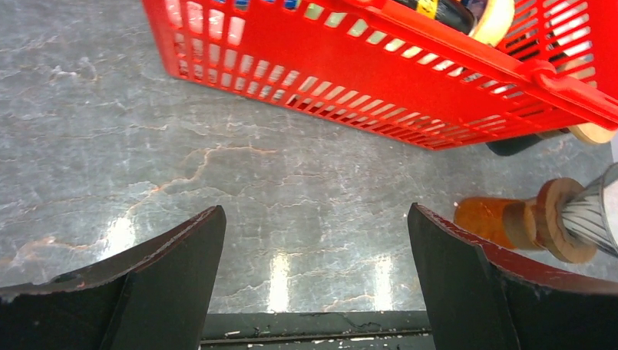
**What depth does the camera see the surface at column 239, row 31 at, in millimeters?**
About 257 millimetres.

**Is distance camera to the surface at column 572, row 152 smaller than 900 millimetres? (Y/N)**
Y.

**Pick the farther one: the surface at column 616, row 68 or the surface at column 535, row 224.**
The surface at column 535, row 224.

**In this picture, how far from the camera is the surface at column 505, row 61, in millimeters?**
About 225 millimetres.

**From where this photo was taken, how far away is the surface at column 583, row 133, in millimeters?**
About 404 millimetres.

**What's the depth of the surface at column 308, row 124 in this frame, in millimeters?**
About 422 millimetres.

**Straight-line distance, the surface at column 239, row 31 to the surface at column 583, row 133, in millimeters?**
About 431 millimetres.

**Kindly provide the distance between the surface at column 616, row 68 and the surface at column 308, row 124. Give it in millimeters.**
About 320 millimetres.

